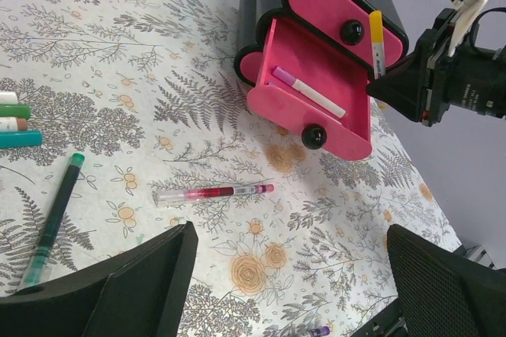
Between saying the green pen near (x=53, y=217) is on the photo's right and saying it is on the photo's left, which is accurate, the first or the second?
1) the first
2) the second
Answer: 2
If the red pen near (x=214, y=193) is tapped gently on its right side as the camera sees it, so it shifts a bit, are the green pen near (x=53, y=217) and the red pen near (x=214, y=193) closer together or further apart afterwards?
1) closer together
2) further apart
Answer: 1
